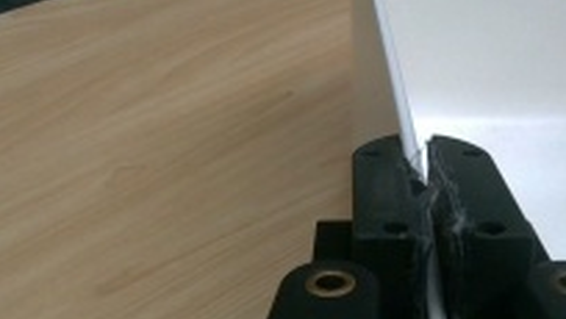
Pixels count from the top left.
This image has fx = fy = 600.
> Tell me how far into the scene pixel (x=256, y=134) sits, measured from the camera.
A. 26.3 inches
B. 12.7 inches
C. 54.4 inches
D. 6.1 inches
B
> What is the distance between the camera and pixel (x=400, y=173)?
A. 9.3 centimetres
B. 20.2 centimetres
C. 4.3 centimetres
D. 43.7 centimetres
A
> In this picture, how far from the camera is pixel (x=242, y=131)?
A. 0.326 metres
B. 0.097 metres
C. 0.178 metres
A
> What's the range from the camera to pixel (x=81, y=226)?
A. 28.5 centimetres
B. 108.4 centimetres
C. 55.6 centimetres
A
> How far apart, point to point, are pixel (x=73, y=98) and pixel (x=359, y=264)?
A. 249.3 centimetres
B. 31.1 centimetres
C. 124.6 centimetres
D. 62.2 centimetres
B
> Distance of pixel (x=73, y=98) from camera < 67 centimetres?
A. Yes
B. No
A
